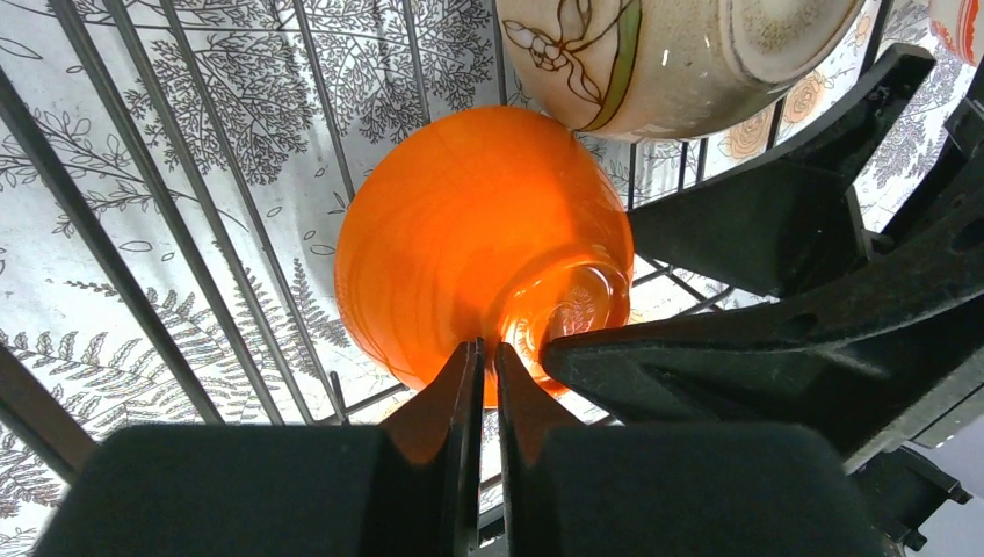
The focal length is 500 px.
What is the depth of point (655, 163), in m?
0.259
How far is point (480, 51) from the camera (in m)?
0.187
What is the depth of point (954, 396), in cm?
9.2
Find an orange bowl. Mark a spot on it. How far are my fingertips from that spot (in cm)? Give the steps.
Where the fingertips would meet: at (487, 346), depth ≈ 14.9 cm
Orange bowl: at (483, 254), depth ≈ 15.1 cm
Forward = object depth − fingertip depth = 15.1 − 14.9 = 0.2 cm
Right of the fingertips ≈ -0.1 cm
Down from the fingertips ≈ -2.8 cm
Total distance = √(forward² + right² + down²) = √(0.2² + (-0.1)² + (-2.8)²) = 2.8 cm
